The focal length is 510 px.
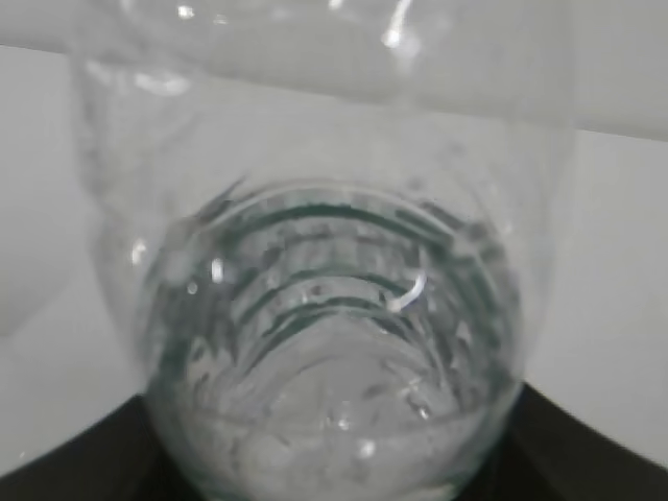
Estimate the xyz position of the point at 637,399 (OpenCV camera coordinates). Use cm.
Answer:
(13.1, 7.3, 22.5)

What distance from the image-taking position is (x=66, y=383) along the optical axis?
233 millimetres

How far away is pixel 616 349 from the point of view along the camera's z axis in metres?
0.25

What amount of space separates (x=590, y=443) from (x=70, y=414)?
216mm

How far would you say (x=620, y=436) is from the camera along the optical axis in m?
0.21

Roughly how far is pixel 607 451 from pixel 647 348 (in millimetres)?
212

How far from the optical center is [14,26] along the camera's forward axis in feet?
1.85

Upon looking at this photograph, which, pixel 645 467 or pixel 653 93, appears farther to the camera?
pixel 653 93

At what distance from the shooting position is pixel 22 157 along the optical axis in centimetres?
39.2

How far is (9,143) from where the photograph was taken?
0.41 meters

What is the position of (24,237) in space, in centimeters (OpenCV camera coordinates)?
(-19.1, 0.4, 31.6)

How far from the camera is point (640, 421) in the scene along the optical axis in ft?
0.71

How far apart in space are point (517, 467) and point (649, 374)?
20.7cm

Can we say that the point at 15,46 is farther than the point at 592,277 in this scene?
Yes

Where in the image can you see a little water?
[334, 419]

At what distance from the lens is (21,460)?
0.20 meters

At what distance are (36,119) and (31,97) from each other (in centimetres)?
5.0
